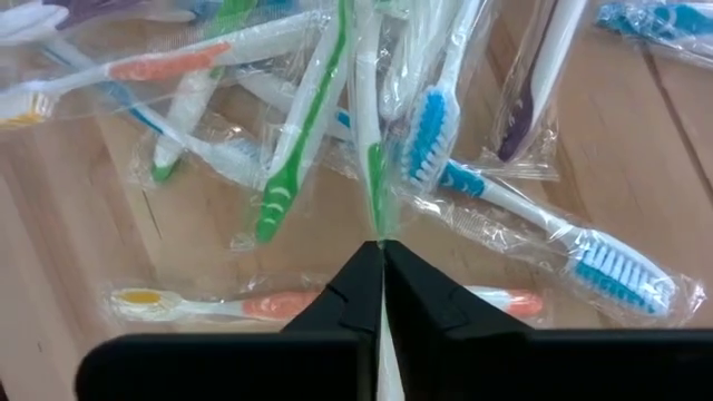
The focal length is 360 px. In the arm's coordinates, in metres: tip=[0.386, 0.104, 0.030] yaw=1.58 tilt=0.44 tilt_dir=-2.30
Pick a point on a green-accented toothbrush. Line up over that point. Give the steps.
Green-accented toothbrush: at (198, 82)
Going straight down, the gripper lands at: (410, 240)
Gap right in the image ≈ -0.083 m
Gap up in the image ≈ 0.062 m
Image right, in the arm's axes = (cos(yaw), sin(yaw)) = (cos(1.58), sin(1.58)) = (-0.009, 1.000)
Image up, in the arm's axes = (-sin(yaw), cos(yaw)) = (-1.000, -0.009)
Move = gap right · image right + gap up · image up = -0.083 · (-0.009, 1.000) + 0.062 · (-1.000, -0.009) = (-0.061, -0.084) m
Goal = tip + move = (0.386, 0.104) + (-0.061, -0.084) = (0.325, 0.020) m
Length of the move = √((-0.061)² + (-0.084)²) = 0.104 m
Already lined up (within 0.02 m)? 0.104 ≥ 0.02, so no
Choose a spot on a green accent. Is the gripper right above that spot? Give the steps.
Green accent: at (283, 179)
Going straight down, the gripper lands at: (410, 240)
Gap right in the image ≈ -0.036 m
Gap up in the image ≈ 0.023 m
Image right, in the arm's axes = (cos(yaw), sin(yaw)) = (cos(1.58), sin(1.58)) = (-0.009, 1.000)
Image up, in the arm's axes = (-sin(yaw), cos(yaw)) = (-1.000, -0.009)
Move = gap right · image right + gap up · image up = -0.036 · (-0.009, 1.000) + 0.023 · (-1.000, -0.009) = (-0.023, -0.036) m
Goal = tip + move = (0.386, 0.104) + (-0.023, -0.036) = (0.363, 0.068) m
Length of the move = √((-0.023)² + (-0.036)²) = 0.043 m
Lined up (within 0.02 m)? 0.043 ≥ 0.02, so no
